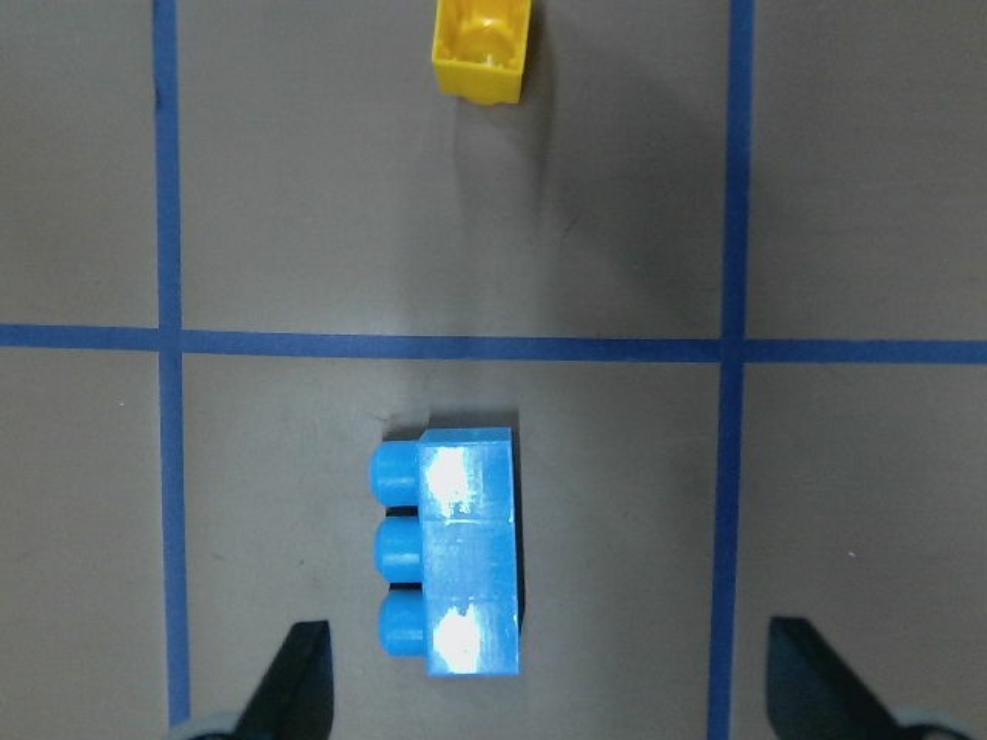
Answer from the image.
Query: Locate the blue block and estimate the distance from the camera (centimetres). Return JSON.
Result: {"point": [458, 565], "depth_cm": 27.8}
